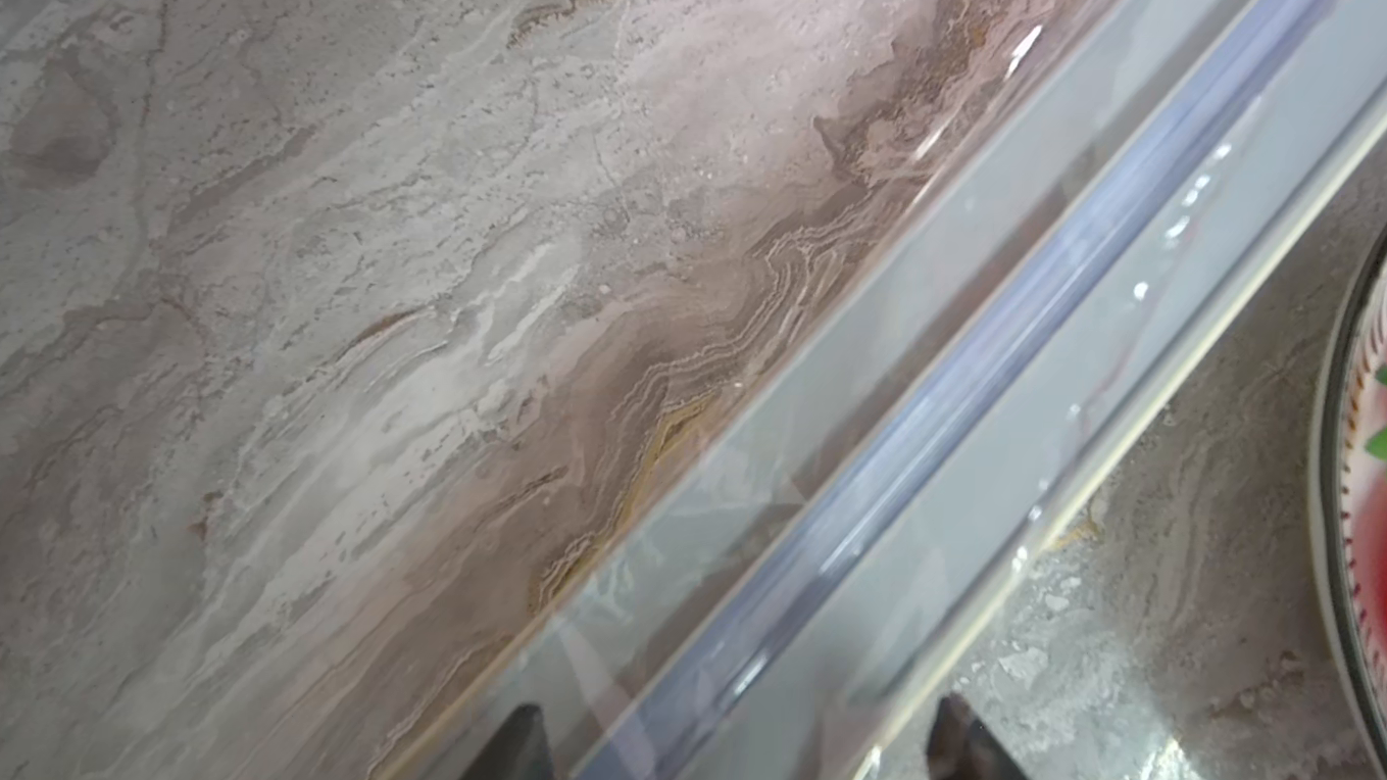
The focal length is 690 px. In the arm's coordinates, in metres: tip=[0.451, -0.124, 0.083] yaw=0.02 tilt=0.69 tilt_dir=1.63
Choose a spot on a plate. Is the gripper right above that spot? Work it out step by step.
Plate: at (1359, 335)
Where the gripper would land: (752, 638)
Gap right in the image ≈ 0.120 m
Gap up in the image ≈ 0.059 m
Image right, in the arm's axes = (cos(yaw), sin(yaw)) = (cos(0.02), sin(0.02)) = (1.000, 0.020)
Image up, in the arm's axes = (-sin(yaw), cos(yaw)) = (-0.020, 1.000)
Move = gap right · image right + gap up · image up = 0.120 · (1.000, 0.020) + 0.059 · (-0.020, 1.000) = (0.119, 0.061) m
Goal = tip + move = (0.451, -0.124) + (0.119, 0.061) = (0.570, -0.063) m
Distance to move = √(0.119² + 0.061²) = 0.134 m
Lined up (within 0.02 m)? 0.134 ≥ 0.02, so no
